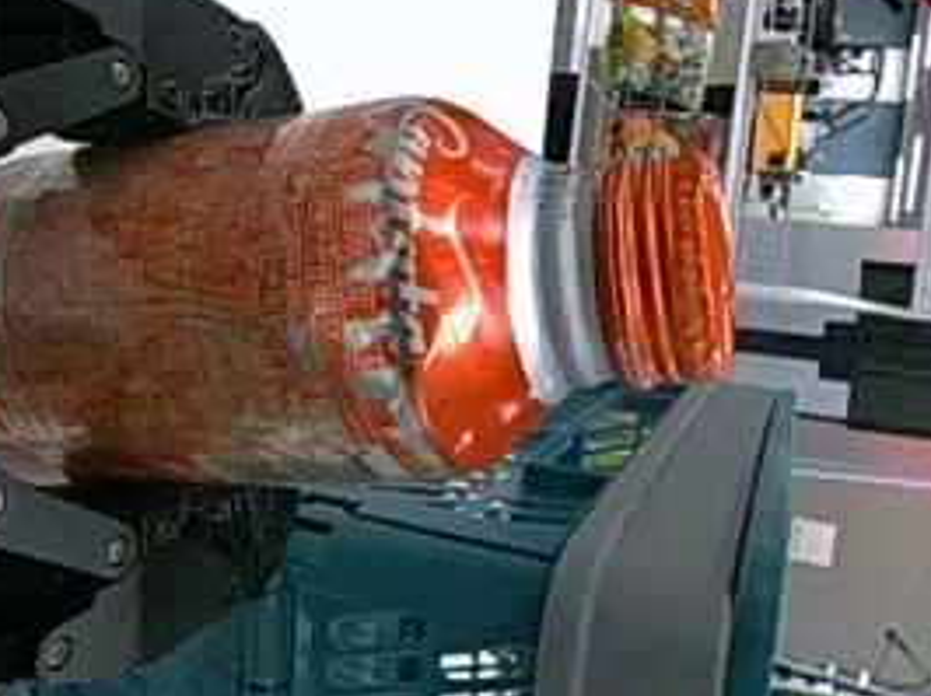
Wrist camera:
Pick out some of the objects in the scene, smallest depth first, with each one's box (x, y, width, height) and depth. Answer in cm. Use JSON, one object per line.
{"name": "orange snack bag", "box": [609, 108, 115, 53], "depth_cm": 145.7}
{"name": "yellow box", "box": [752, 91, 53, 80], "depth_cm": 730.9}

